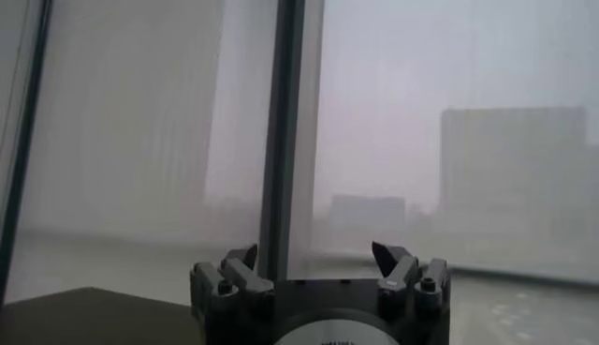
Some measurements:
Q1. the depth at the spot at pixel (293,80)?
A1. 99.7cm

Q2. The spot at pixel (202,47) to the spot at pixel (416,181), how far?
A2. 86.0cm

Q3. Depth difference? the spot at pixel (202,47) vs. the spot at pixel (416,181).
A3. 19.2cm

